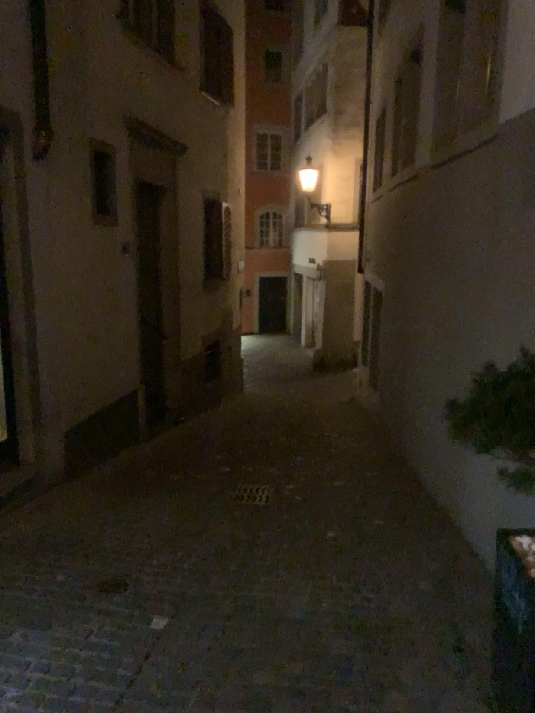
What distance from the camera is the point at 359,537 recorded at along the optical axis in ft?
13.9

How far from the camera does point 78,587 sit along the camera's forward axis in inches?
131

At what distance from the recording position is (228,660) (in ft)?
8.96

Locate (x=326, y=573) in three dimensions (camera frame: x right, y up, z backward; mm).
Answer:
(371, -1402, -3654)

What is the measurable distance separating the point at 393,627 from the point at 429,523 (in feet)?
5.34

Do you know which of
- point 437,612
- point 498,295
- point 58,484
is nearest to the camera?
point 437,612

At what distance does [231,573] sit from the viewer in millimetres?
3621

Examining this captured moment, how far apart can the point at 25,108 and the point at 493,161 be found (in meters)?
3.32

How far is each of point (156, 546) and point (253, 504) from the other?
3.62ft

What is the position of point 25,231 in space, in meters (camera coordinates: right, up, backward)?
(-1.85, 0.90, -4.49)

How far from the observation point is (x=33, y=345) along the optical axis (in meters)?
4.69

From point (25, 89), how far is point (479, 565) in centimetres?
455

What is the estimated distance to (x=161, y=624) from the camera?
303 centimetres

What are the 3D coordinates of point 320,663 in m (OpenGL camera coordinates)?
(0.25, -1.46, -2.72)

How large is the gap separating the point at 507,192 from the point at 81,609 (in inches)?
136

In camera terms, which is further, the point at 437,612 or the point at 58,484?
the point at 58,484

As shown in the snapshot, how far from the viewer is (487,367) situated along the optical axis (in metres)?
2.10

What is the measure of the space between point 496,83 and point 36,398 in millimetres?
4048

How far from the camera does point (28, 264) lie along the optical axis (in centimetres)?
455

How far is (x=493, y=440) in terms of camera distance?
6.28ft

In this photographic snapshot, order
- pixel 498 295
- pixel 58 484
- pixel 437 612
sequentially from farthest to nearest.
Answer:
pixel 58 484
pixel 498 295
pixel 437 612
